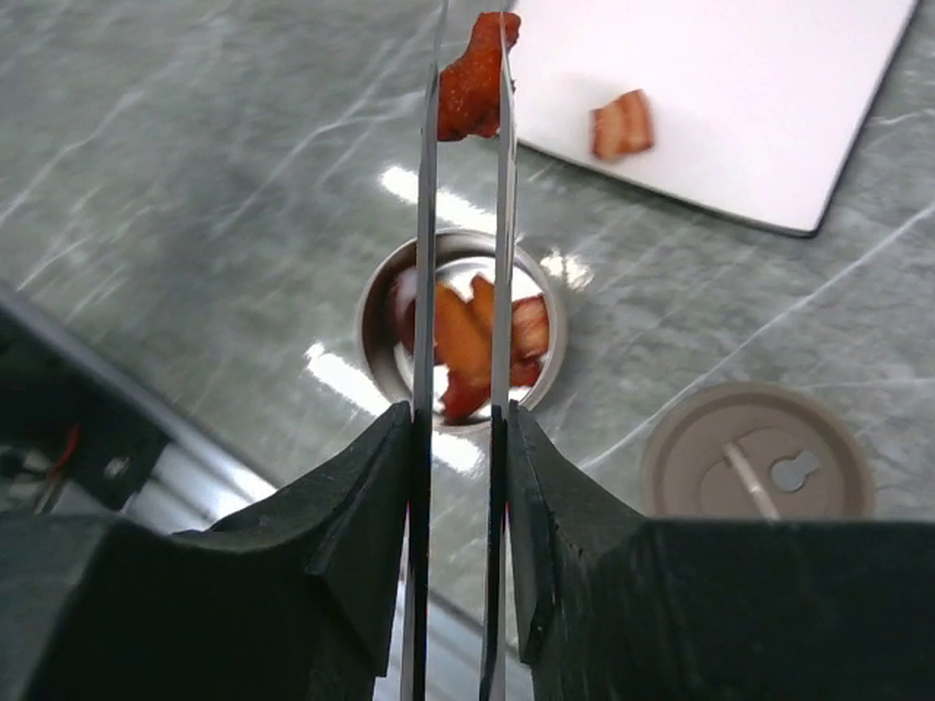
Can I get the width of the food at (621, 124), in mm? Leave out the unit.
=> 35
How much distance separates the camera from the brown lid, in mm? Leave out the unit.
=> 306
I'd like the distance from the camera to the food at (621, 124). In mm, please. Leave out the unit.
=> 325
